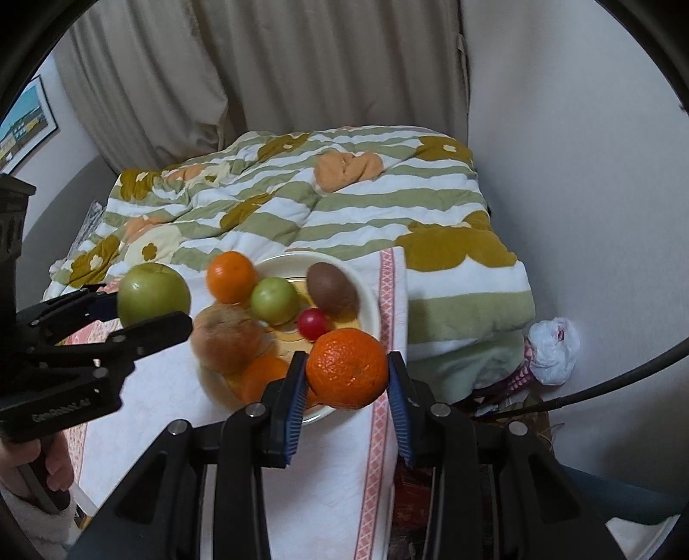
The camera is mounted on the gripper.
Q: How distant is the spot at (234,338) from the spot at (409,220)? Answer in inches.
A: 19.2in.
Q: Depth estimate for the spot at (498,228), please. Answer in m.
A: 0.851m.
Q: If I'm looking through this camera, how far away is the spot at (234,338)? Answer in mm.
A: 219mm.
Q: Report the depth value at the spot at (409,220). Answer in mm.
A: 584mm.
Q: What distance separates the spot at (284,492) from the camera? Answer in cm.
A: 18.8cm.
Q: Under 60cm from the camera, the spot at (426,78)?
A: Nope.
